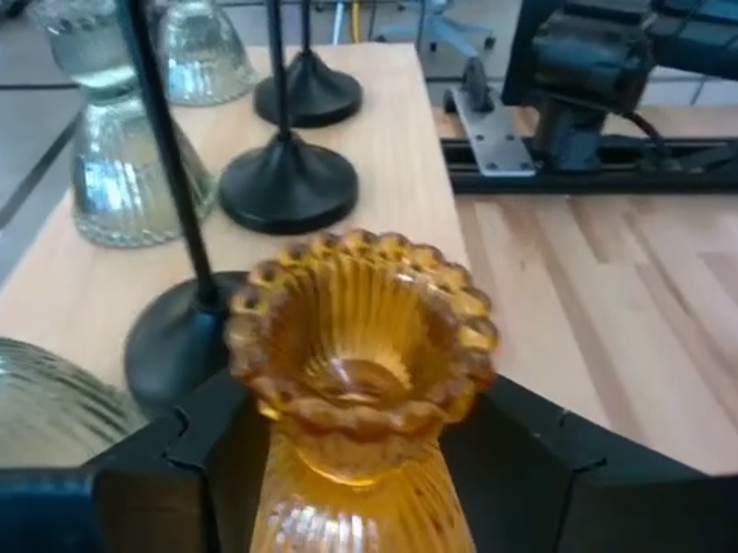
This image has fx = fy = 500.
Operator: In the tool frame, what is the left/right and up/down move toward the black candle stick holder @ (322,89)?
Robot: 0.002m to the left, then 0.061m up
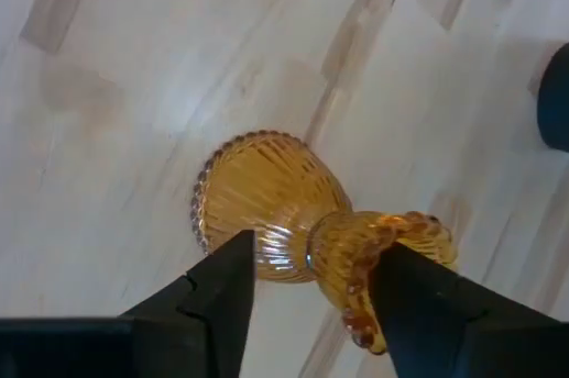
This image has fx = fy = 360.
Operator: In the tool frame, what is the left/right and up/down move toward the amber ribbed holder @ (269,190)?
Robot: 0.014m to the left, then 0.006m up
